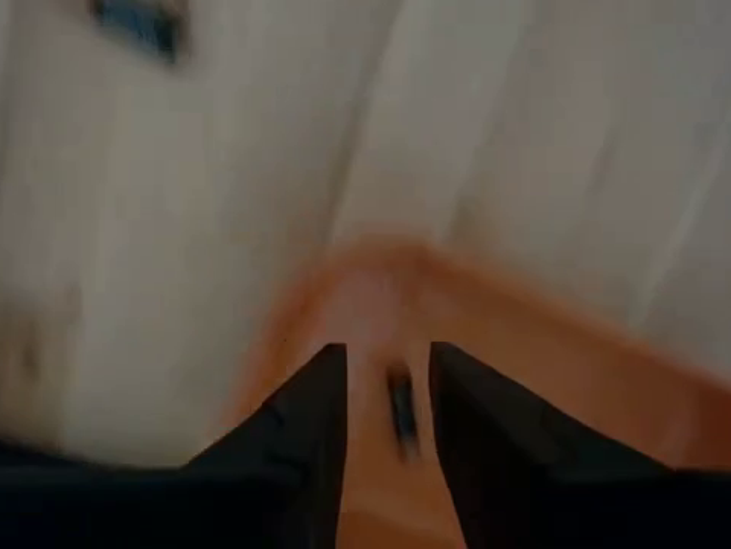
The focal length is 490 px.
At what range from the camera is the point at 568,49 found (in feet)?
0.627

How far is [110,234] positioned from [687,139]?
0.235 m

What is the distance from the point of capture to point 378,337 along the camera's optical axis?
8.41 inches

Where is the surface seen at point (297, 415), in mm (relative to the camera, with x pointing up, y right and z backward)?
(-20, -10, -70)

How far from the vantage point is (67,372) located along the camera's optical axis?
0.688 ft

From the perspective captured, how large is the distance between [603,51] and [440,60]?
0.204 feet

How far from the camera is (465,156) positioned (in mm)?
198

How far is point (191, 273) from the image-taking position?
0.203 m

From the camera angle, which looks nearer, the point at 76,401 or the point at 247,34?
the point at 247,34

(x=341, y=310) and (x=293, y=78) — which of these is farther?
(x=341, y=310)

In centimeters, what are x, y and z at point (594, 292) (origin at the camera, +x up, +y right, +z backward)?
(-0.8, 9.7, -21.4)

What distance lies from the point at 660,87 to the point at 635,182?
36mm

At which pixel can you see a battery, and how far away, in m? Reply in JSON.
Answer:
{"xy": [404, 410], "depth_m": 0.222}

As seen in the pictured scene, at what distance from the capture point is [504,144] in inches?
7.79

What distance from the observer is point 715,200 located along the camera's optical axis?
208 millimetres

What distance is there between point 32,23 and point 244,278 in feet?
0.405

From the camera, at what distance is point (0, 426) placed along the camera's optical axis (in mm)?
213
